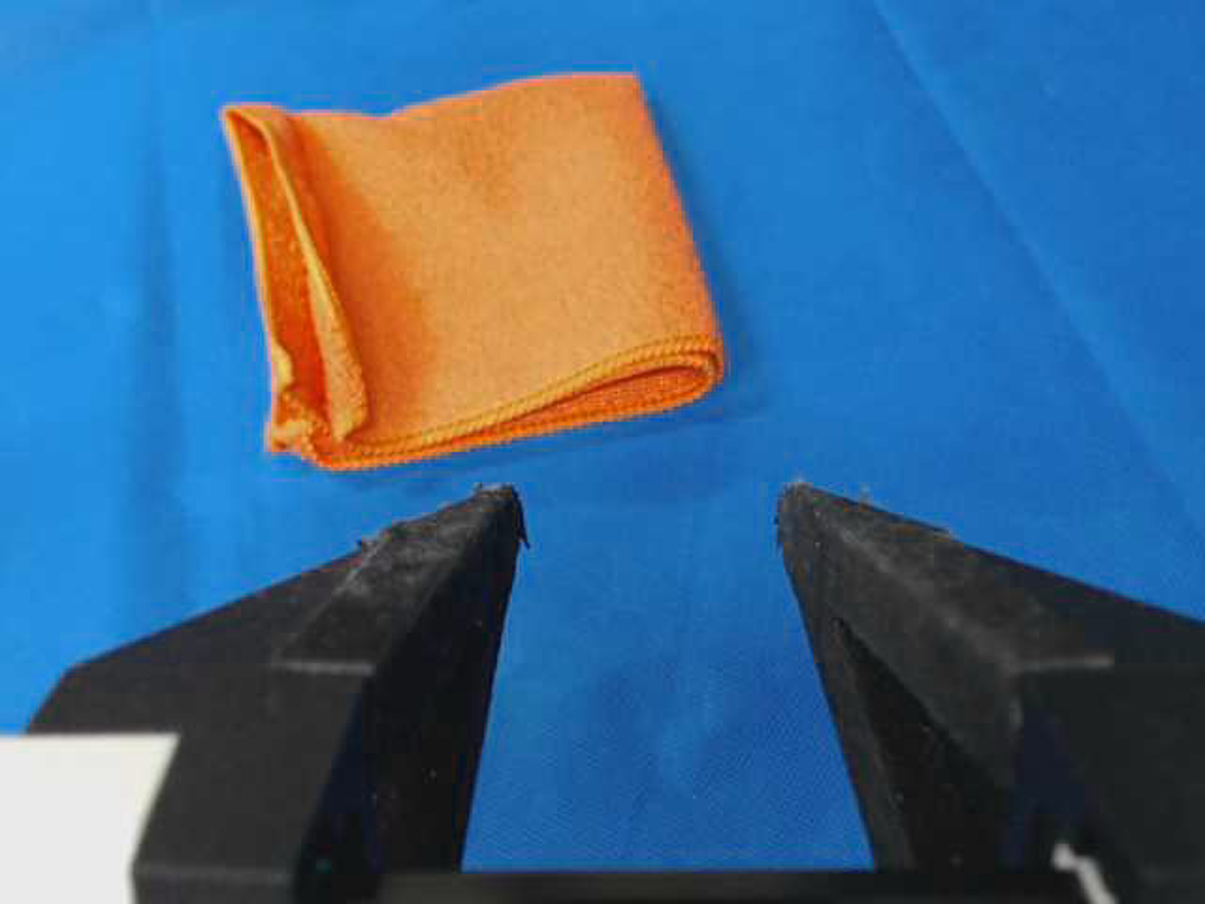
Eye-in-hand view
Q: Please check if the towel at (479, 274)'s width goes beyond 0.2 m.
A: No.
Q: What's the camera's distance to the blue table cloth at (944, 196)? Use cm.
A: 40.7 cm.
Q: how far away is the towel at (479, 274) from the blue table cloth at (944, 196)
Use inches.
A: 6.2 in.
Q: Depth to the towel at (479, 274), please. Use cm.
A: 38.3 cm.
